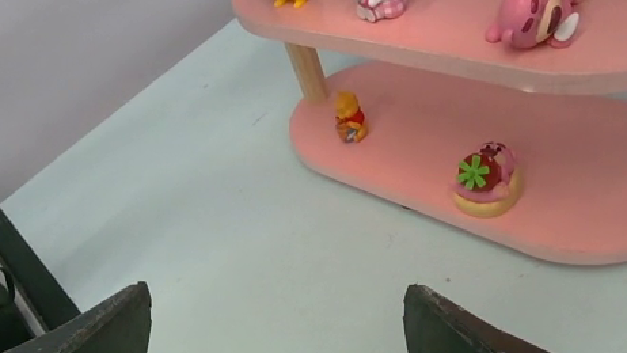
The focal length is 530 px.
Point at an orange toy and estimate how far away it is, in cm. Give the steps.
Position in the image: (348, 112)
Edges: (349, 92), (353, 142)
Apparent size = √((353 − 349)² + (142 − 92)²) = 50 px
Real size ≈ 5.0 cm
Distance from the camera = focal length × real size / apparent size = 530 × 5.0 / 50 = 53.0 cm
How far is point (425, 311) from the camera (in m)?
0.13
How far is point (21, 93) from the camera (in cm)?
75.2
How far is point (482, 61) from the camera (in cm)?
30.8
